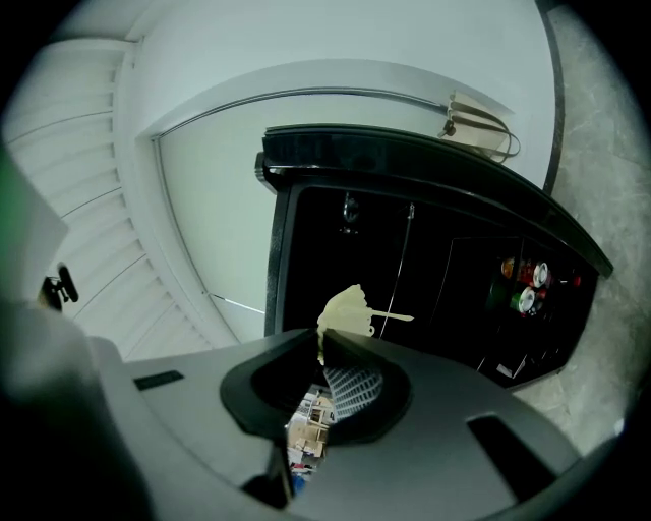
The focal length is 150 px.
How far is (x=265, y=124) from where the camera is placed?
627 millimetres

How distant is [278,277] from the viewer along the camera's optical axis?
0.214 metres

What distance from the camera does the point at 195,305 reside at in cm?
158.5

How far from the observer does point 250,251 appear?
3.657 feet

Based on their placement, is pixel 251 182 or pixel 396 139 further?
pixel 251 182

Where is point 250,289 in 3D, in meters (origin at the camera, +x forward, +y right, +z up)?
(1.386, -0.703, -0.323)

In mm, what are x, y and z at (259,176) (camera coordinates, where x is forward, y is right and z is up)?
(168, -78, 97)

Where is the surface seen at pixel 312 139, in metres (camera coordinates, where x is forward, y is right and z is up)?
(0.134, -0.011, 0.118)

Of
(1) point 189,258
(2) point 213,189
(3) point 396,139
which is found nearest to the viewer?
(3) point 396,139

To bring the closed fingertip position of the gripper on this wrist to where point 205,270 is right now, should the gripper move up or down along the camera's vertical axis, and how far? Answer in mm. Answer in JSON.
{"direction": "down", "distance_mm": 100}

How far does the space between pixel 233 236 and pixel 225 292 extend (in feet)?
2.836

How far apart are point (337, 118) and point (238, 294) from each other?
1708 mm

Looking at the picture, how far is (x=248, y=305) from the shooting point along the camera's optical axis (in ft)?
5.158

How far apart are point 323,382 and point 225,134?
3.924 ft

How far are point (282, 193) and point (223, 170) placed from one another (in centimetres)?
95.6

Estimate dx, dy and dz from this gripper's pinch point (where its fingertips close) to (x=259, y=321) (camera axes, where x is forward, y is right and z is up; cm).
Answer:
(160.8, -76.9, -74.1)

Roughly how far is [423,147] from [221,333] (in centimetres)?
297.7

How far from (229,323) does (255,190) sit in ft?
7.082

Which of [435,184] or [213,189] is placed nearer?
[435,184]

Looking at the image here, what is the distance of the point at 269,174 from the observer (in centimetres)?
17.4

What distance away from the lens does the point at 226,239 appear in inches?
43.63

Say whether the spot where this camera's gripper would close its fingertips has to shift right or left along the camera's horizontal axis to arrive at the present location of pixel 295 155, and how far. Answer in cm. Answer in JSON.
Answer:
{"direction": "left", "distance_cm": 2.3}

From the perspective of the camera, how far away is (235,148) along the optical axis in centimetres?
71.5

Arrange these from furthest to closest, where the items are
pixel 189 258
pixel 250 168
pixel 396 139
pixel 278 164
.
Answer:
pixel 189 258 → pixel 250 168 → pixel 278 164 → pixel 396 139

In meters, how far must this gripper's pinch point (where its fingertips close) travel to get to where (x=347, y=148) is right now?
0.165

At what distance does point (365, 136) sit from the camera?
4.84 inches

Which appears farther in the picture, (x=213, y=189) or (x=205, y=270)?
(x=205, y=270)
